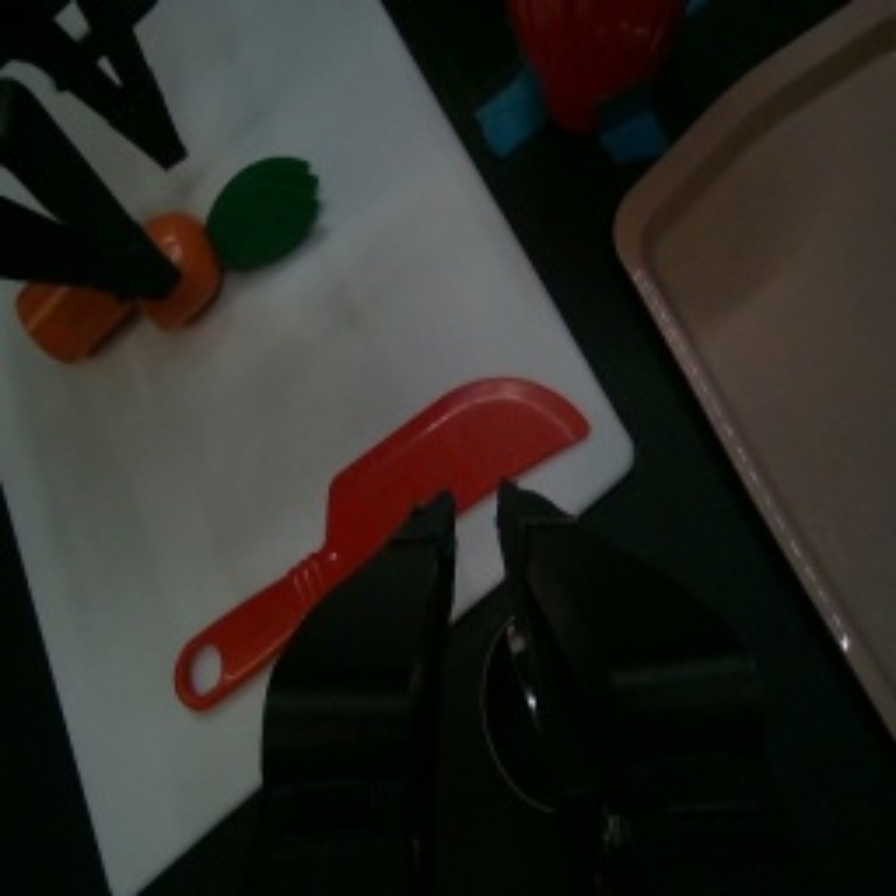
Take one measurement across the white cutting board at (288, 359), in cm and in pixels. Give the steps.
True span ≈ 26.3 cm
Endpoints: (16, 513), (510, 234)
Span in pixels = √((510 − 16)² + (513 − 234)²) = 567 px
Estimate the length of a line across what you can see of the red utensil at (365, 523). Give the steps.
True span ≈ 18.2 cm
Endpoints: (178, 660), (549, 390)
Span in pixels = √((549 − 178)² + (660 − 390)²) = 459 px
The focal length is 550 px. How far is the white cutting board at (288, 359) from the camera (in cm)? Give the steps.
Distance from the camera = focal length × true span / span in pixels = 550 × 26.3 / 567 = 25.5 cm
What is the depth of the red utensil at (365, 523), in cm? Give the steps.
Distance from the camera = focal length × true span / span in pixels = 550 × 18.2 / 459 = 21.8 cm
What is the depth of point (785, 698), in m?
0.190
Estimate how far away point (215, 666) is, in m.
0.235
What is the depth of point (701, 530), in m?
0.206
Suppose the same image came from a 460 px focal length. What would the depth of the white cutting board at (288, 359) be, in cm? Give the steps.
Distance from the camera = focal length × true span / span in pixels = 460 × 26.3 / 567 = 21.3 cm
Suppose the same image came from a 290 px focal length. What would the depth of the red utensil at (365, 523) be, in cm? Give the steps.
Distance from the camera = focal length × true span / span in pixels = 290 × 18.2 / 459 = 11.5 cm
